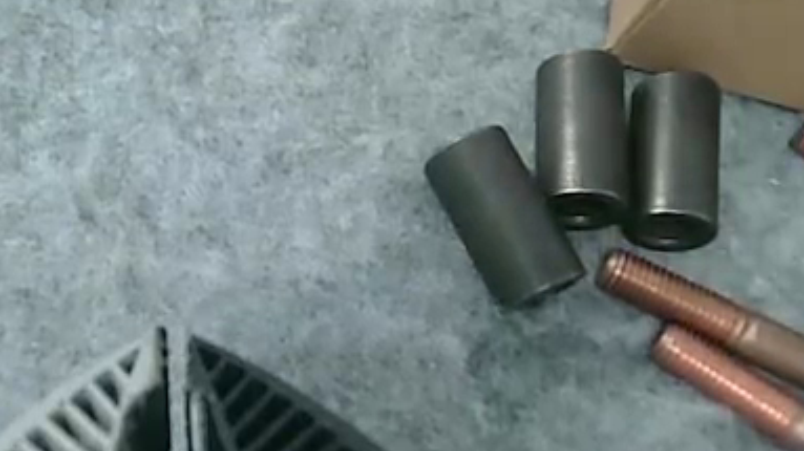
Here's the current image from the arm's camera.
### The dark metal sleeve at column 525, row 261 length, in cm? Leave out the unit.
3

